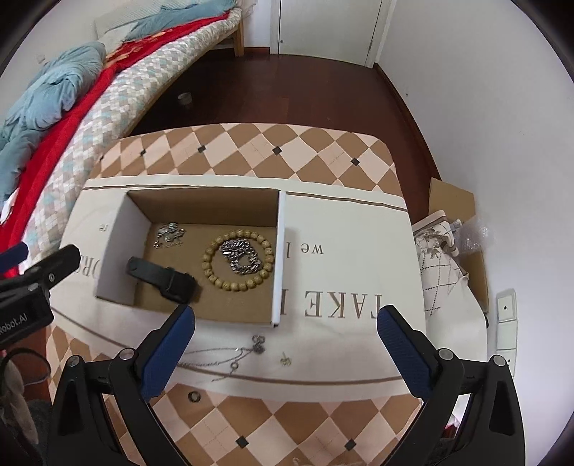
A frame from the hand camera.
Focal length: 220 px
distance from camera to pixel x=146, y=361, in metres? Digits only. 0.060
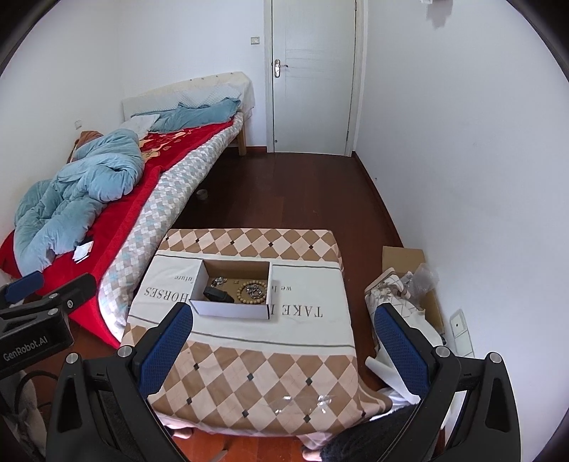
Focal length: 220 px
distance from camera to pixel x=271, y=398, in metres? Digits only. 0.358
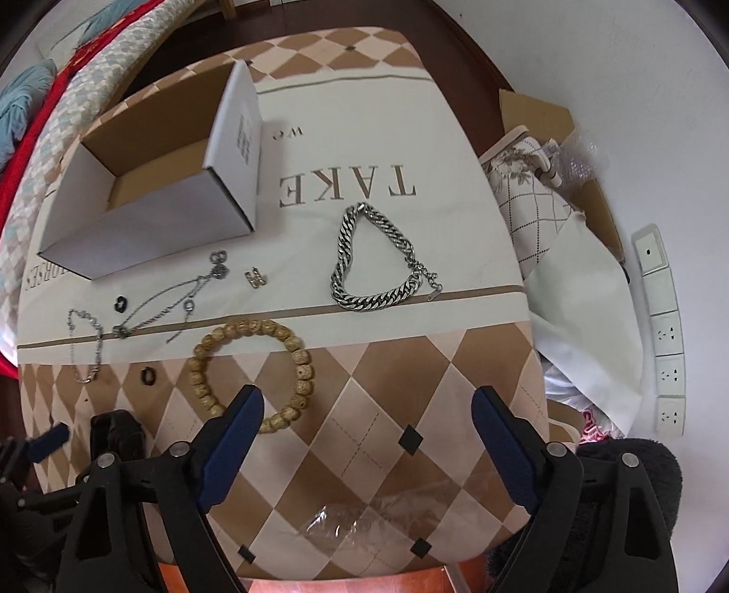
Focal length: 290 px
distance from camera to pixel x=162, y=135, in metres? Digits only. 0.185
